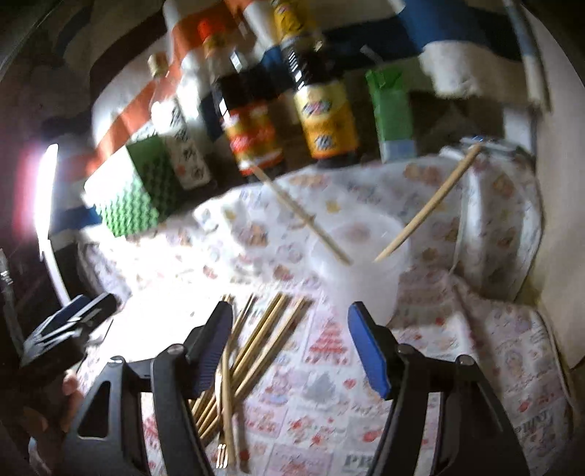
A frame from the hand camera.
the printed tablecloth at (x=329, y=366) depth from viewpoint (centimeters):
20.4
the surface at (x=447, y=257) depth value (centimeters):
25.2
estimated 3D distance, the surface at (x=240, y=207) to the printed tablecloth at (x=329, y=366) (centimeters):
21.5
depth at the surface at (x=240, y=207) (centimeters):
27.9
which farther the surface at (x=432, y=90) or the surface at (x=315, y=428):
surface at (x=432, y=90)
